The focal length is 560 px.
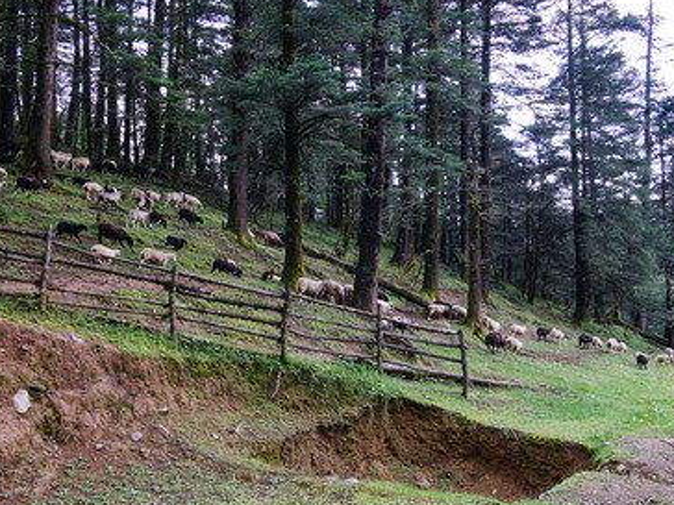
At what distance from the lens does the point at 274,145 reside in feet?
49.7

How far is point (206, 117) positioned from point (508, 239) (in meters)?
30.2

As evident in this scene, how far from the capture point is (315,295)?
1590cm

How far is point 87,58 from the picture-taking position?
91.3 feet

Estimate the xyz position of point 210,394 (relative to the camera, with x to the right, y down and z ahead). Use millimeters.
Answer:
(-2004, 2257, 8868)

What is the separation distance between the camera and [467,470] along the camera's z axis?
32.9 feet

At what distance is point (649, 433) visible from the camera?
10364 millimetres

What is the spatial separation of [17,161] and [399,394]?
17.1 m

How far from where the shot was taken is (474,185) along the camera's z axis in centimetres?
1925

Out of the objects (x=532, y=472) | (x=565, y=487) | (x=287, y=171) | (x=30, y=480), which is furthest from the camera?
(x=287, y=171)

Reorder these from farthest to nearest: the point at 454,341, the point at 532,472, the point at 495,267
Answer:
the point at 495,267 → the point at 454,341 → the point at 532,472

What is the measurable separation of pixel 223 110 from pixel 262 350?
22.8 feet

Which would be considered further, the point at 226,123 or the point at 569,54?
the point at 569,54

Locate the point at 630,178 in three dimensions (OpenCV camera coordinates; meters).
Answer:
(17.33, -4.36, 33.42)

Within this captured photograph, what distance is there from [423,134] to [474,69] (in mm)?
7344

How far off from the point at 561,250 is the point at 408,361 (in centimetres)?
3040

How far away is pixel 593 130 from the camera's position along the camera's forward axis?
108ft

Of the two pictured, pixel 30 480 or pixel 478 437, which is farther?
pixel 478 437

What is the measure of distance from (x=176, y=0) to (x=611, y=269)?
27398 millimetres

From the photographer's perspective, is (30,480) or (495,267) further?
(495,267)

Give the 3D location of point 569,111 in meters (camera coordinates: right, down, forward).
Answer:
(13.33, -8.06, 32.54)

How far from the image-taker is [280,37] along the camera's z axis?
15.0 metres

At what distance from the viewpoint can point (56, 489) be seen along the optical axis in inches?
245
